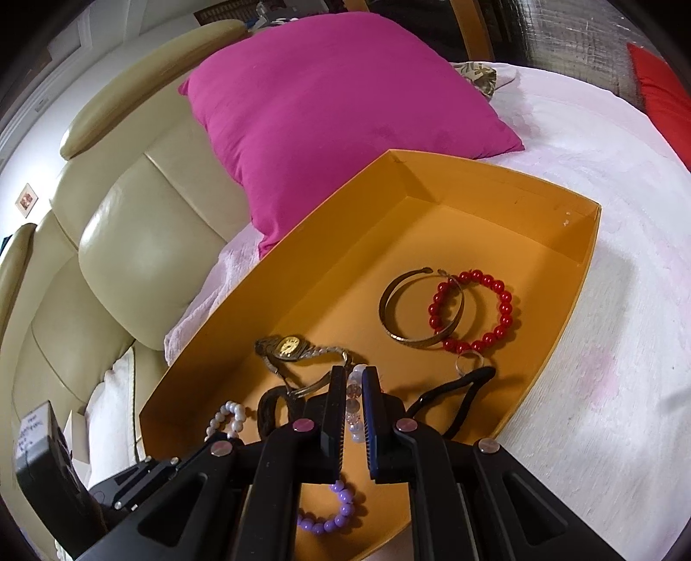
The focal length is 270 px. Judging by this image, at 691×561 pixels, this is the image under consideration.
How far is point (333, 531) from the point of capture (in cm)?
12.4

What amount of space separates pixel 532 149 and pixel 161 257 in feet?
1.812

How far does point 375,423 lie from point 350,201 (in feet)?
0.647

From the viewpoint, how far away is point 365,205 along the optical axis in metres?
0.239

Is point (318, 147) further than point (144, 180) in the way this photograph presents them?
No

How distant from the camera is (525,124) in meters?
0.294

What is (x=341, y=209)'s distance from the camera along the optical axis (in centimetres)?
22.5

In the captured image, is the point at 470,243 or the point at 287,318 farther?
the point at 287,318

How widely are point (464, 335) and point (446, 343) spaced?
0.047 ft

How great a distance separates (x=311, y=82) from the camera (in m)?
0.209

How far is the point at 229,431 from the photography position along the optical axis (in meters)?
0.189

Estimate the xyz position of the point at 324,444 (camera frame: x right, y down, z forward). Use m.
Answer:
(-0.008, 0.043, 0.074)

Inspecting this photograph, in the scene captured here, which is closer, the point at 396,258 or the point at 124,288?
the point at 396,258

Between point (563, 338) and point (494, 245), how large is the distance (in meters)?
0.094

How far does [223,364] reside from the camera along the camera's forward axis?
221 mm

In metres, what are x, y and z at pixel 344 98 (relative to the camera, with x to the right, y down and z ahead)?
(-0.005, -0.215, 0.215)

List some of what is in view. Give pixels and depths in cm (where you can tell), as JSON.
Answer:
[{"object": "white label", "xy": [33, 427]}, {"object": "watch", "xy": [288, 346], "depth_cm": 20.6}]

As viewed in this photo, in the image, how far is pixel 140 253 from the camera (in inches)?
11.66
